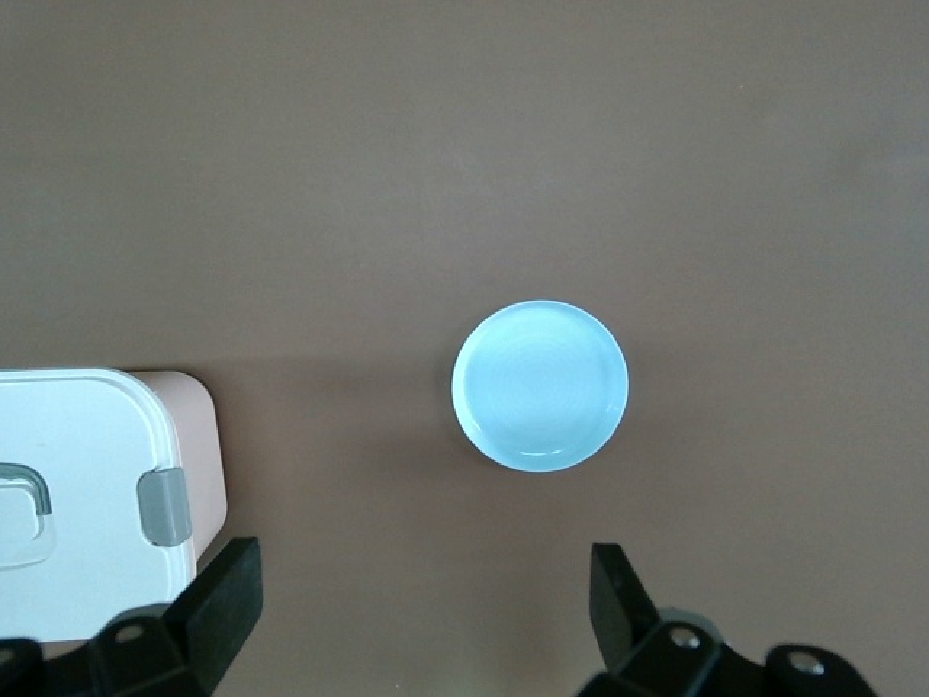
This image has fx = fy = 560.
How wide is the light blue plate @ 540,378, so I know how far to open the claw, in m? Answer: around 0.186 m
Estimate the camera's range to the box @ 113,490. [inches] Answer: around 18.3 in
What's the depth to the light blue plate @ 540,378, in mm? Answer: around 607 mm
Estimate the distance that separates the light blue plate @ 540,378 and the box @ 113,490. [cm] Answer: around 40.9 cm
